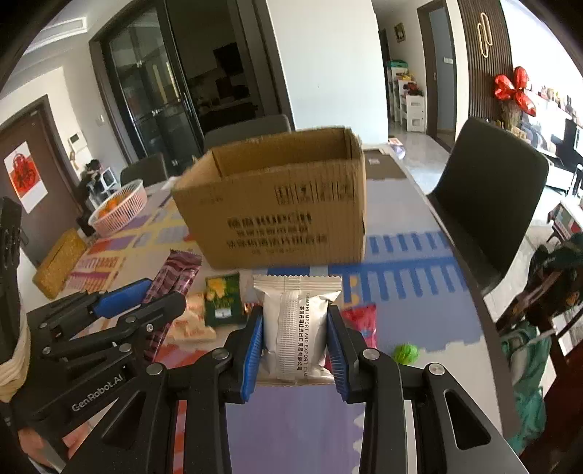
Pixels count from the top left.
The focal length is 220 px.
depth order the surface at (175, 377) vs the surface at (186, 87) - farther ... the surface at (186, 87)
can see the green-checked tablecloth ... NO
maroon wrapper (x, y) ... (177, 271)
pale beige biscuit packet (x, y) ... (190, 327)
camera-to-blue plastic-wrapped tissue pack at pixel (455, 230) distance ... not in this picture
